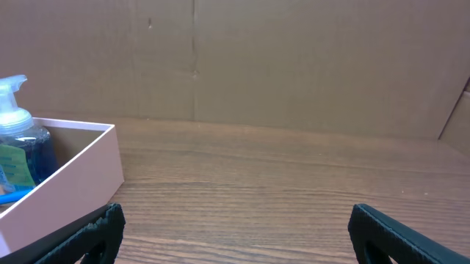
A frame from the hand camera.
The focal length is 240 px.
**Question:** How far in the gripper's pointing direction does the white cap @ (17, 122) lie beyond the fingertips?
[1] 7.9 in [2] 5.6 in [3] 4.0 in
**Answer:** [1] 7.9 in

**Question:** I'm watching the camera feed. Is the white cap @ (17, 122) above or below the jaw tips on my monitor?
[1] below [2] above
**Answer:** [2] above

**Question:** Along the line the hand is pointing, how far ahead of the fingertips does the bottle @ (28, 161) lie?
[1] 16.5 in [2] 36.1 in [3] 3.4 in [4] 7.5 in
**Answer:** [4] 7.5 in

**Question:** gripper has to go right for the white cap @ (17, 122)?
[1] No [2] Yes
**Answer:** [1] No

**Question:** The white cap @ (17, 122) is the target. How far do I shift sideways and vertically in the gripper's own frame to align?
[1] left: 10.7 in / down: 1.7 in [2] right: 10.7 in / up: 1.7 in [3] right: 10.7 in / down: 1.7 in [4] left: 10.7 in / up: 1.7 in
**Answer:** [1] left: 10.7 in / down: 1.7 in

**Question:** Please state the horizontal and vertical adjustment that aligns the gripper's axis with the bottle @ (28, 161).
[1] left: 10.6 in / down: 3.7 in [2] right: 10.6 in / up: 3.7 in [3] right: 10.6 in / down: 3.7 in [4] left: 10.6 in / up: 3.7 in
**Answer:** [1] left: 10.6 in / down: 3.7 in

